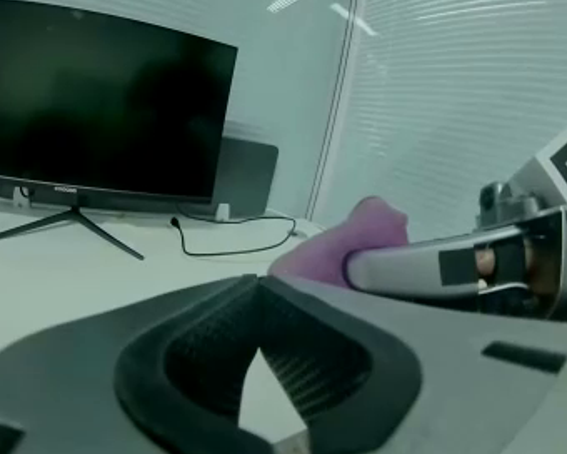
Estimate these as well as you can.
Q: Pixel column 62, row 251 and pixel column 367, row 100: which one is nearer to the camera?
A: pixel column 62, row 251
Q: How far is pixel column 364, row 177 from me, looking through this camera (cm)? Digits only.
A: 80.7
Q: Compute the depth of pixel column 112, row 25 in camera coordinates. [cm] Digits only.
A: 30.8
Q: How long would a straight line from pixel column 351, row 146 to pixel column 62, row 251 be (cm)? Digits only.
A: 86.3
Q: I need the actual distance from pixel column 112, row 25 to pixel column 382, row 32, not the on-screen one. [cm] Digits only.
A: 79.2
